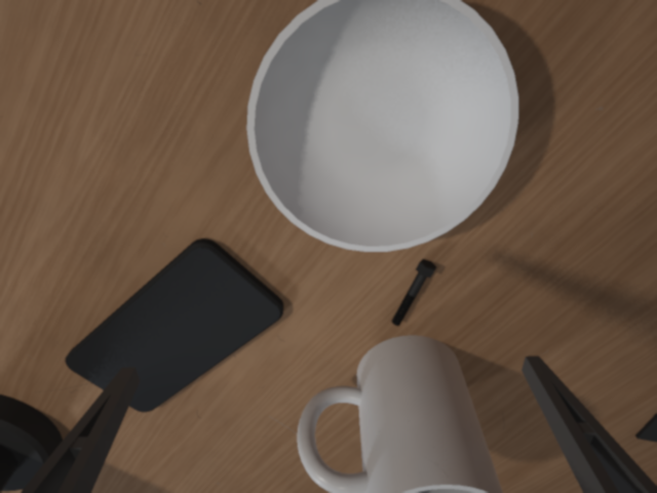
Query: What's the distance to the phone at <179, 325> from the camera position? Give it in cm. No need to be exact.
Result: 26 cm
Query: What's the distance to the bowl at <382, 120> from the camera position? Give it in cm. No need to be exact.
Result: 20 cm
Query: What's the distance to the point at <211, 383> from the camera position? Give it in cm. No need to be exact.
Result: 30 cm
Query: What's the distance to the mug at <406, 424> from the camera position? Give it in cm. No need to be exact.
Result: 22 cm
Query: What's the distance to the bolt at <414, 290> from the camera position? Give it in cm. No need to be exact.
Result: 25 cm
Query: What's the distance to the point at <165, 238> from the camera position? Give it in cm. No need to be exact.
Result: 24 cm
